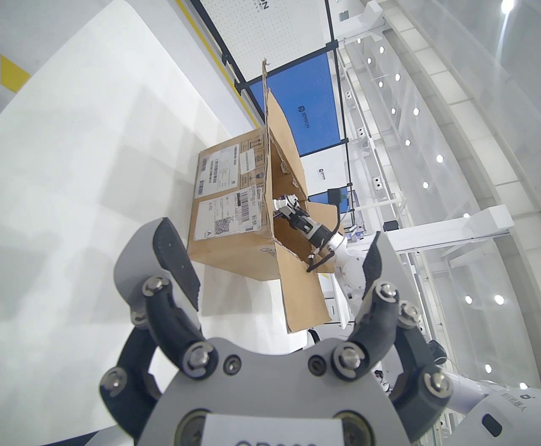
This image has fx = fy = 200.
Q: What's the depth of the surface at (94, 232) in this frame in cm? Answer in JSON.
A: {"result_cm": 22.3}
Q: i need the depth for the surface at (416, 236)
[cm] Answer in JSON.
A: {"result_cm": 511.1}
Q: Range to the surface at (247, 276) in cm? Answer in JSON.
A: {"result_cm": 50.0}
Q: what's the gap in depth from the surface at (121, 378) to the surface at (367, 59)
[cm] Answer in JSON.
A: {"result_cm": 657.3}
